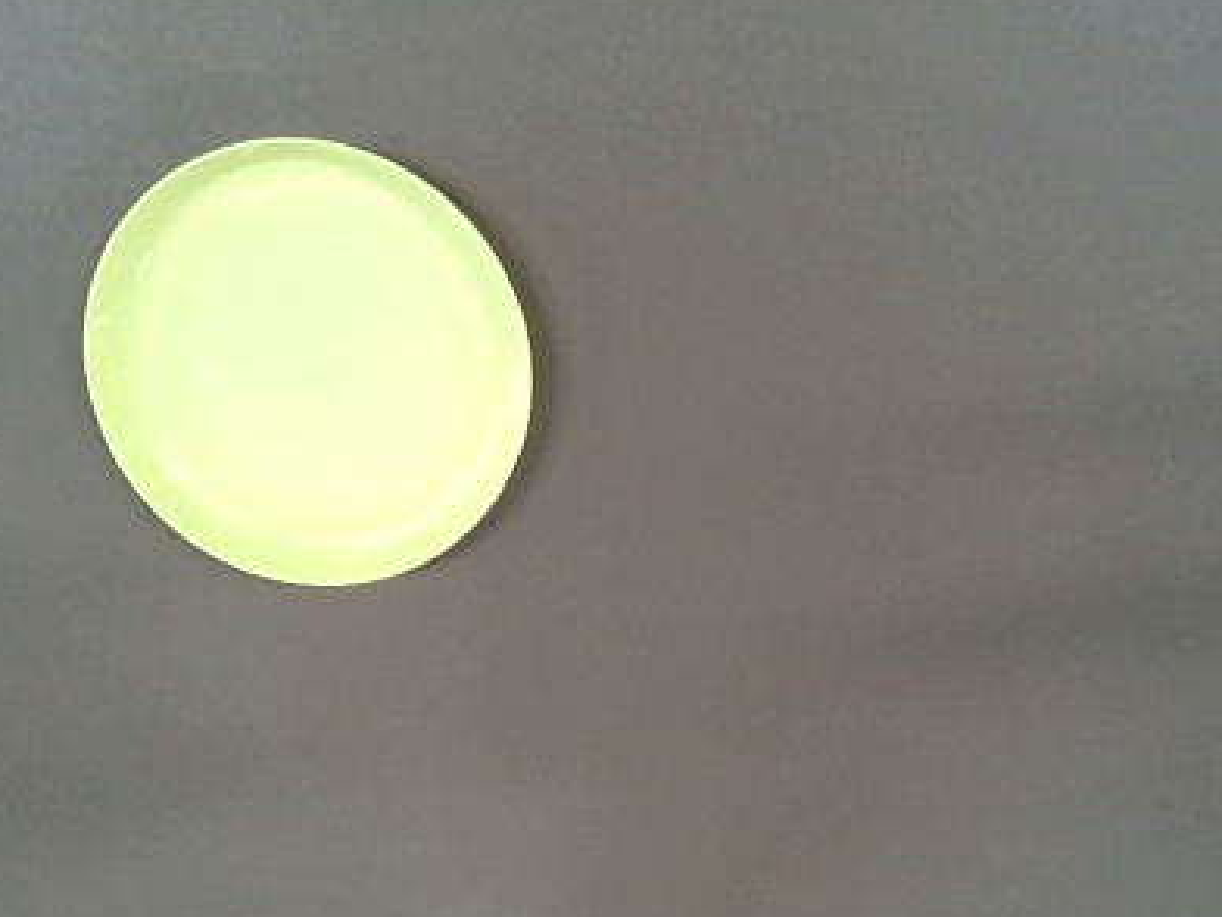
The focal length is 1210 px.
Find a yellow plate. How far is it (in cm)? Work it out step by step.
Position in the image: (313, 366)
Endpoints: (142, 197), (473, 528)
Span in the image = √((473 − 142)² + (528 − 197)²) = 468 px
Physical span ≈ 18.5 cm
Depth = focal length × physical span / span in the image = 1210 × 18.5 / 468 = 47.8 cm
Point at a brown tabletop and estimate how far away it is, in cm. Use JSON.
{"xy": [1033, 444], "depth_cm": 53.3}
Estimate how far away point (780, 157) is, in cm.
48.6
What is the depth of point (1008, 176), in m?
0.49
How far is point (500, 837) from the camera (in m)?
0.60
